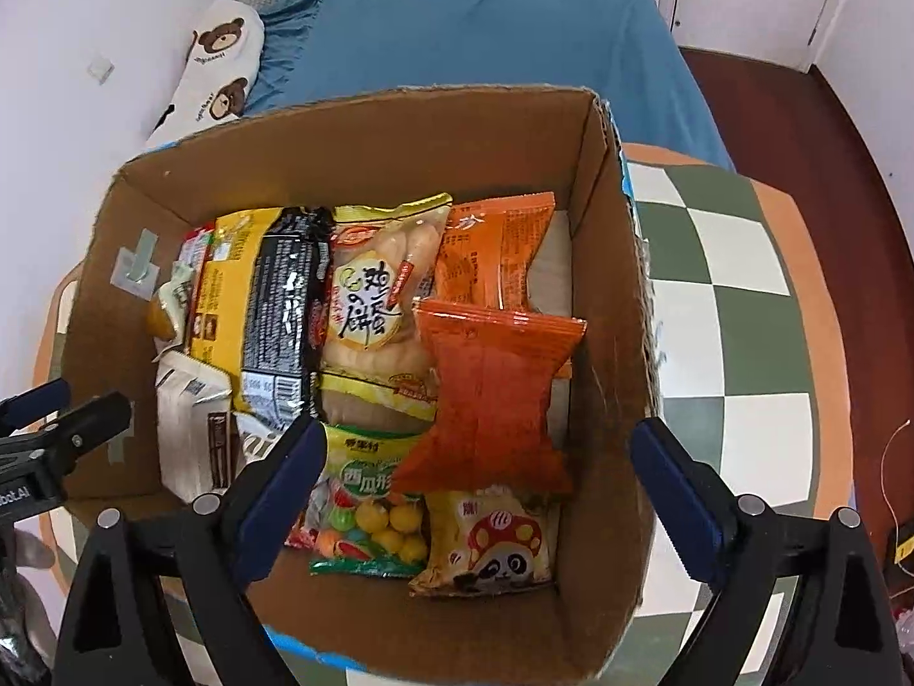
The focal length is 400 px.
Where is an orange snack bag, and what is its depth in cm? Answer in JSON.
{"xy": [499, 362], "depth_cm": 18.0}
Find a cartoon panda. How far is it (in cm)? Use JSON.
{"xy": [503, 542], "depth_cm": 17.7}
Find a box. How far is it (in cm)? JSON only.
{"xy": [385, 150], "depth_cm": 20.3}
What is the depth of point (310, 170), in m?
0.217
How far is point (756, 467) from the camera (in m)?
0.194
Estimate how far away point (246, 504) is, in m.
0.065
